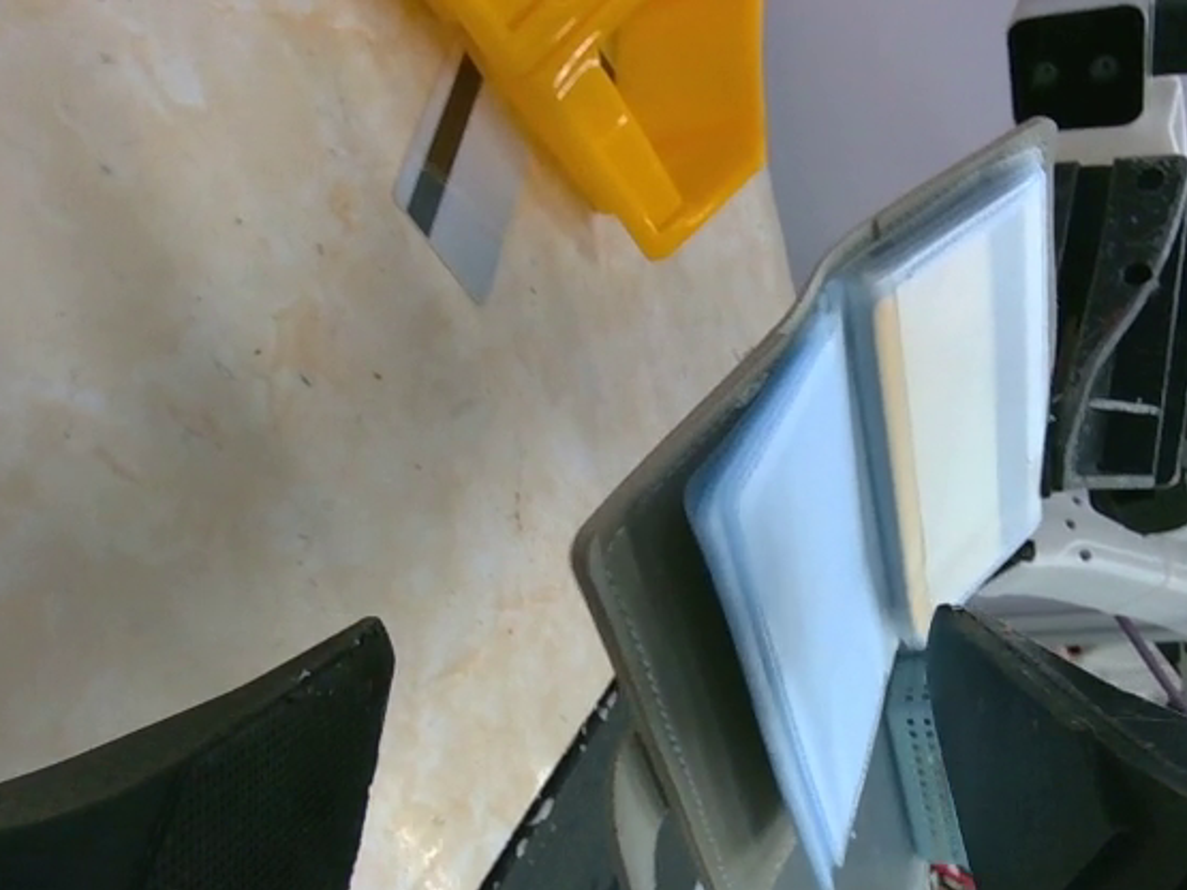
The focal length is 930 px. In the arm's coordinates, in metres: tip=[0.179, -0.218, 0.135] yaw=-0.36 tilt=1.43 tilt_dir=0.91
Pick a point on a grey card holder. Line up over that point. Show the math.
Grey card holder: pixel (640, 568)
Going straight down, the gripper lands at: (153, 689)
Error right in the image ≈ -0.024 m (measured in the arm's xy plane; from this camera angle, the point appears right of the landing spot)
Error up in the image ≈ 0.003 m
Image right, in the arm's axes = (cos(yaw), sin(yaw)) = (cos(-0.36), sin(-0.36)) = (0.936, -0.352)
Image up, in the arm's axes = (-sin(yaw), cos(yaw)) = (0.352, 0.936)
Move = error right × image right + error up × image up = -0.024 × (0.936, -0.352) + 0.003 × (0.352, 0.936) = (-0.021, 0.011) m
Target = tip + move = (0.179, -0.218) + (-0.021, 0.011) = (0.158, -0.207) m
Length of the move = √((-0.021)² + 0.011²) = 0.024 m
Already lined up (within 0.02 m)? 0.024 ≥ 0.02, so no
